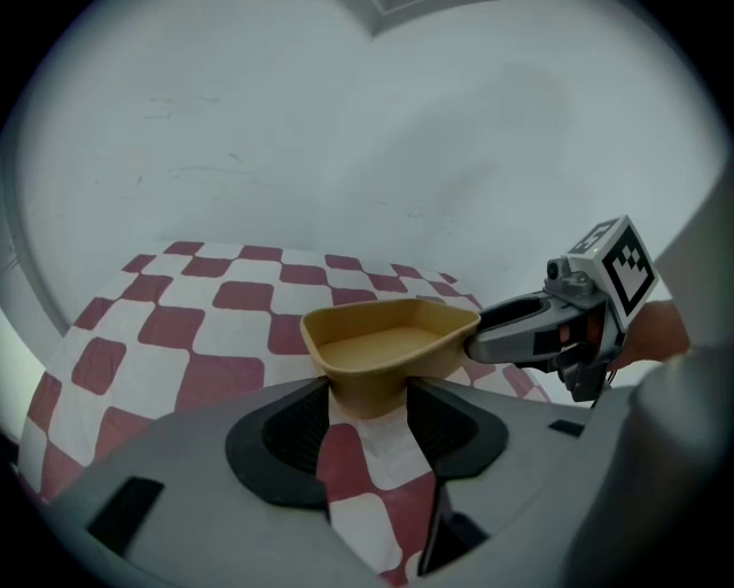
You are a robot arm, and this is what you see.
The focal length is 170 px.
<question>What distance is the container at pixel [390, 343] from the camera at?</question>
<answer>15.9 centimeters.</answer>
<question>For this image, determine the depth of the spot at pixel [359, 233].</question>
<answer>67.7 centimeters.</answer>
<question>Quick one: depth of the spot at pixel [487, 182]?</question>
<answer>40.4 centimeters.</answer>
<question>What's the distance to the spot at pixel [375, 381] from the camera position?</question>
<answer>8.6 centimeters.</answer>
<question>Work out how far the spot at pixel [365, 147] is from the camera's viewpoint.</question>
<answer>52.5 centimeters.</answer>
<question>From this vantage point, how far off is the spot at pixel [389, 210]?</question>
<answer>58.8 centimeters.</answer>
<question>Nearer to camera: the spot at pixel [392, 380], or the spot at pixel [430, 239]?</question>
<answer>The spot at pixel [392, 380].</answer>
